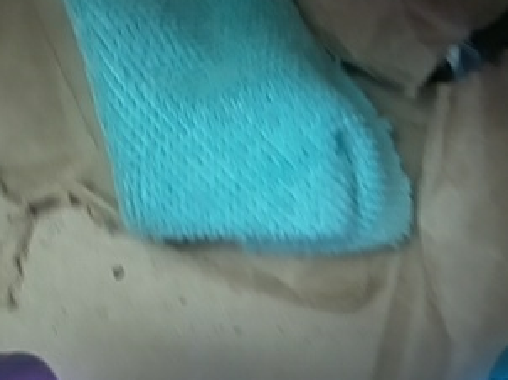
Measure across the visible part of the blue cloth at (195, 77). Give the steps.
True size ≈ 5.2 cm
Opposite edges: (96, 105), (318, 45)
Apparent size = √((318 - 96)² + (105 - 45)²) = 230 px
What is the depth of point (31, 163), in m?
0.137
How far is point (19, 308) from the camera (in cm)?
13.2
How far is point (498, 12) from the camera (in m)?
0.123
